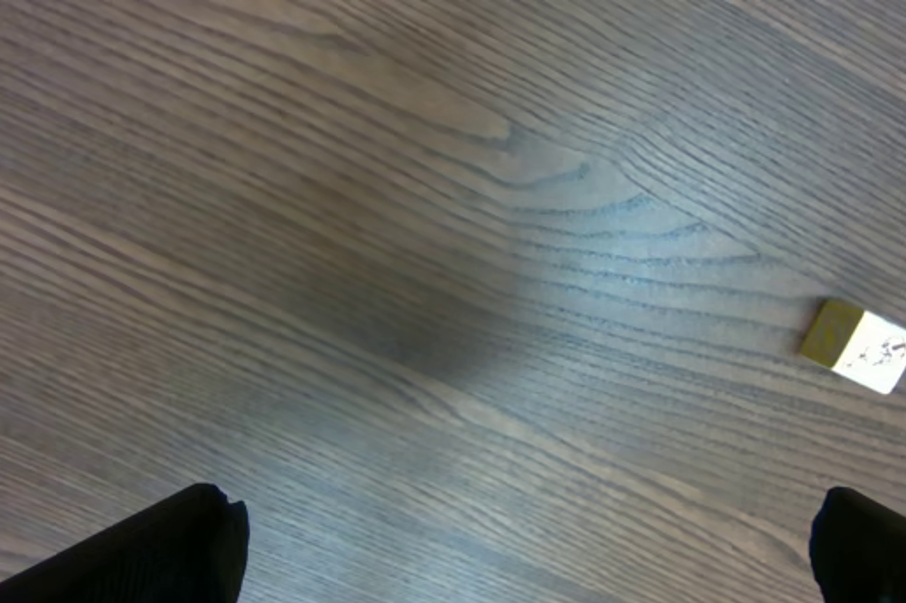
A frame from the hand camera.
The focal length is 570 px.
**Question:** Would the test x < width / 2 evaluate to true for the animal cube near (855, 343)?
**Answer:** no

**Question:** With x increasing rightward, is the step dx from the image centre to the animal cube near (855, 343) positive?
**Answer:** yes

